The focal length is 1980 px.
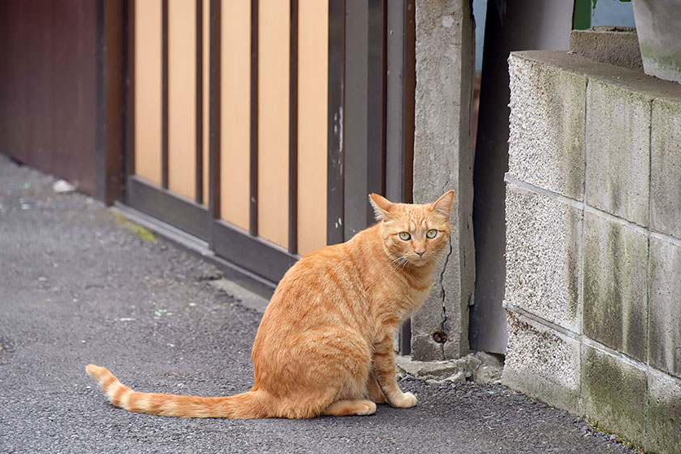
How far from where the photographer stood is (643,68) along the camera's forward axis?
7.66m

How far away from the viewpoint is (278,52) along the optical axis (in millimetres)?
11533

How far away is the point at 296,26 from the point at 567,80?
11.9 ft

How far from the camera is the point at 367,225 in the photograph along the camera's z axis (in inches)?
377

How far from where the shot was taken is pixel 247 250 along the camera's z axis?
12.2 meters

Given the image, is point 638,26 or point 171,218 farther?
point 171,218

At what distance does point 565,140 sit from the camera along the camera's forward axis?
7.72 meters

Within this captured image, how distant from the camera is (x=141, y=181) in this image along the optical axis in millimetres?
15242

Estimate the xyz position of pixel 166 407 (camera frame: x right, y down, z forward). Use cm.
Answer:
(-69, 71, 785)

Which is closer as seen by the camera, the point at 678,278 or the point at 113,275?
the point at 678,278

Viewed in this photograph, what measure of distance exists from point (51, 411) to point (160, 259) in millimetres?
5163

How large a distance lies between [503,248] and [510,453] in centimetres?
205

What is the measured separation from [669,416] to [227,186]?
6391mm

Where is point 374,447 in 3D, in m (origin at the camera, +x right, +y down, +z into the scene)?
(0.13, 0.83, 7.46)

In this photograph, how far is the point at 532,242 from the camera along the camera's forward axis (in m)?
8.23

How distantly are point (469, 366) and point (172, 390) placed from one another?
1.40 m

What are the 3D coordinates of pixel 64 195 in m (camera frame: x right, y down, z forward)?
(-2.34, -0.27, 16.81)

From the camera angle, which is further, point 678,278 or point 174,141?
point 174,141

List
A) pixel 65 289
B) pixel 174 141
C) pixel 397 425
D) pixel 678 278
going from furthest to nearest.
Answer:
pixel 174 141, pixel 65 289, pixel 397 425, pixel 678 278

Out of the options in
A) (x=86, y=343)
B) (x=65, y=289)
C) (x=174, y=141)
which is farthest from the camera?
(x=174, y=141)

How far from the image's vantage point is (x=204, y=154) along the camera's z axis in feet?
44.2

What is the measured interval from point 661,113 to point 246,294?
5473 millimetres

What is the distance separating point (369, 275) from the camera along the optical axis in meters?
8.25
